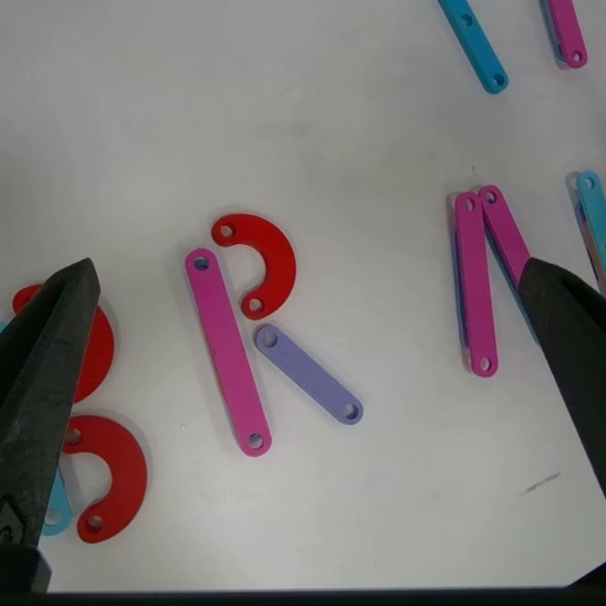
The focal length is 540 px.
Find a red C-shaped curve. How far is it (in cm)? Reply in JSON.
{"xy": [240, 228], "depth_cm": 34.8}
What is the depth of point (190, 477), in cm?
32.8
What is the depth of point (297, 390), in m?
0.350
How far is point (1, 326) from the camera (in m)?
0.306
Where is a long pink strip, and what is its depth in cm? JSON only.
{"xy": [475, 301], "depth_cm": 37.6}
